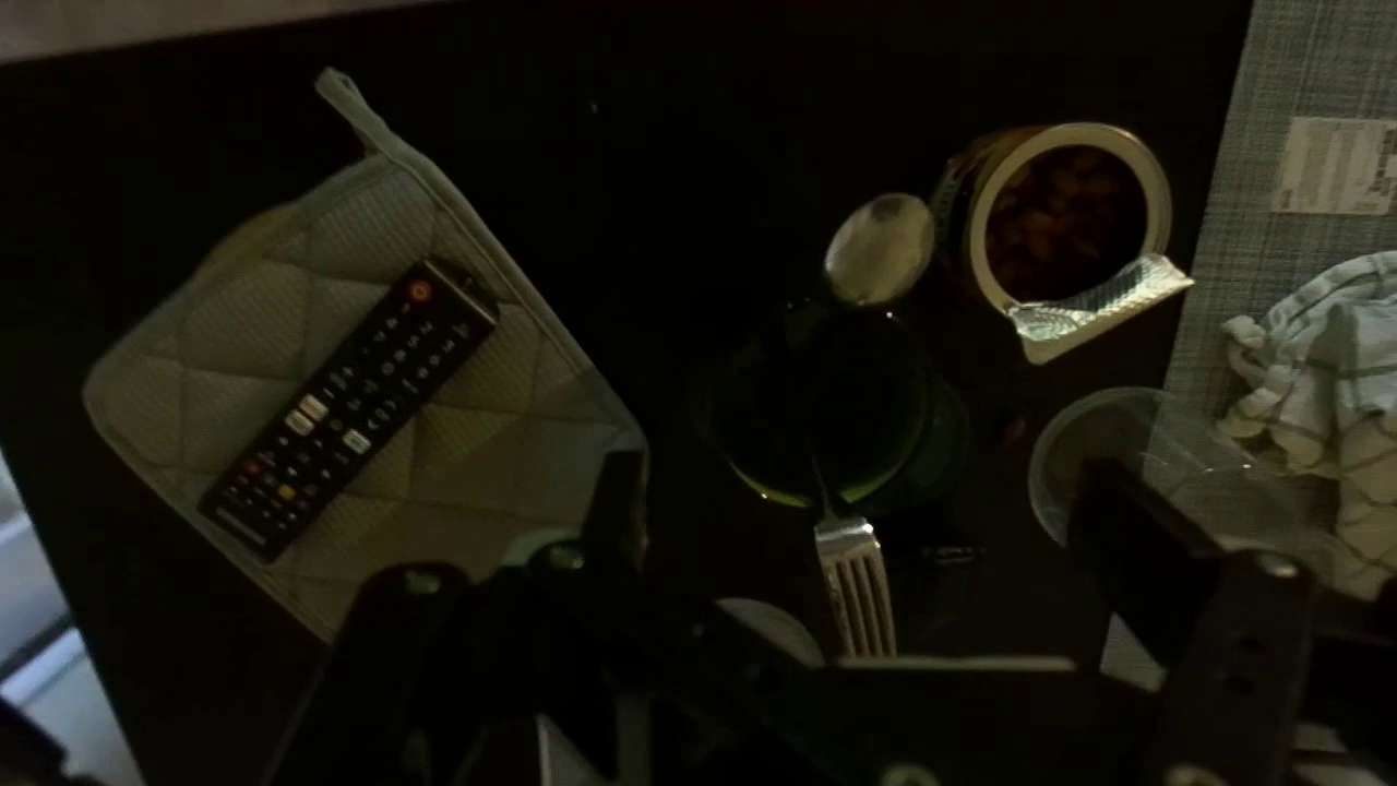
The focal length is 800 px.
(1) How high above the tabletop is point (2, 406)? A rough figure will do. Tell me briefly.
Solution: It's 0 cm up.
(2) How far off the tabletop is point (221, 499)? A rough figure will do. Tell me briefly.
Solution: Its height is 3 cm.
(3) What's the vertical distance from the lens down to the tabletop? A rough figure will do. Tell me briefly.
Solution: It's 39 cm up.
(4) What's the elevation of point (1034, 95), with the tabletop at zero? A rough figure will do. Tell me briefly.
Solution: Its height is 0 cm.
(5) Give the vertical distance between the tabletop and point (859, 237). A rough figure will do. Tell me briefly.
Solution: Its height is 13 cm.
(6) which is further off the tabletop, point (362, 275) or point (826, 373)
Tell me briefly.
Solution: Point (826, 373) is higher.
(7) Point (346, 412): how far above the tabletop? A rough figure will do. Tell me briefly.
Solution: Its height is 4 cm.
